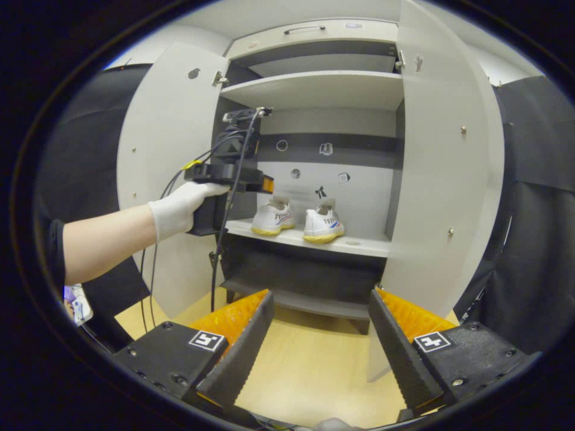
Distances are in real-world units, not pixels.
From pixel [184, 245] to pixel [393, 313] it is 46.8 centimeters.
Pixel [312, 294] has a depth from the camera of 50.8 centimeters.
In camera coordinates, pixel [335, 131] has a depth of 58.0 centimeters.
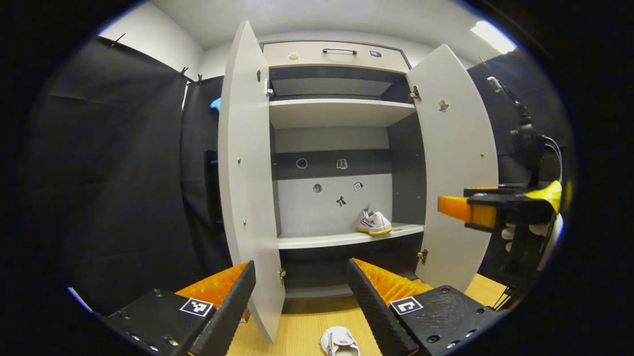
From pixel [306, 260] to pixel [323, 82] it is 78.3 centimeters.
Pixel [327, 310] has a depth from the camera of 47.5 centimeters.
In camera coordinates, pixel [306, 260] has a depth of 66.4 centimeters.
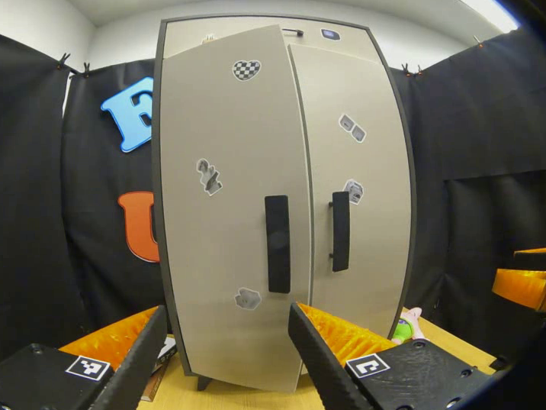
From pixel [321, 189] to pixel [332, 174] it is 3.4 centimeters.
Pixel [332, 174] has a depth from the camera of 34.2 centimeters.
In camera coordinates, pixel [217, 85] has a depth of 35.6 centimeters.
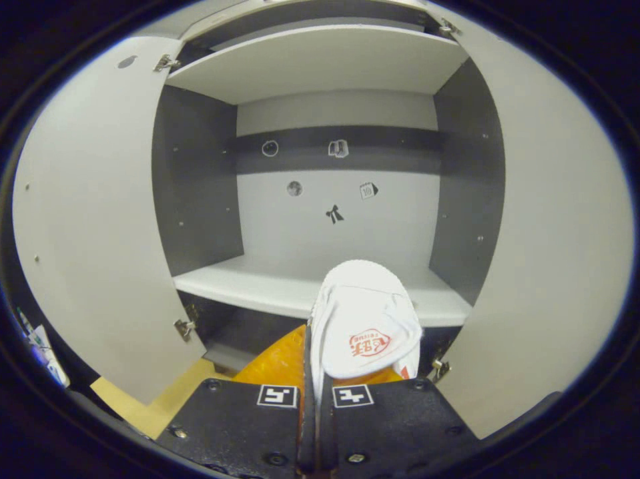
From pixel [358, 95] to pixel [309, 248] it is 44.9 centimeters.
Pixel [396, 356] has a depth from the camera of 9.8 centimeters.
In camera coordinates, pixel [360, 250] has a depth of 50.8 centimeters.
